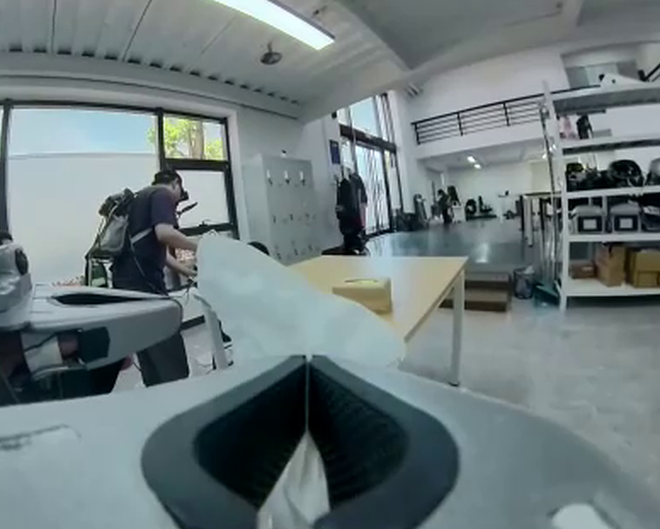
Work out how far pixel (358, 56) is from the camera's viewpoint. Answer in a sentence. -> The estimated depth of pixel (358, 56) from the camera is 222 cm.
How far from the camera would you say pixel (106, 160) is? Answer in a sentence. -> Relative to the camera, pixel (106, 160) sits at a depth of 185 cm.
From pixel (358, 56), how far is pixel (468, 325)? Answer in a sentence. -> distance from pixel (358, 56) to pixel (468, 325) is roughly 282 cm
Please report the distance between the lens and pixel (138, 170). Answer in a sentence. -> In this image, the depth of pixel (138, 170) is roughly 212 cm.
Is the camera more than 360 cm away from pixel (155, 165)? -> No
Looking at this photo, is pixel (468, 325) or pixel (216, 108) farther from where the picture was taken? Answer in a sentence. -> Seen from the camera, of pixel (468, 325) and pixel (216, 108) the further one is pixel (216, 108).
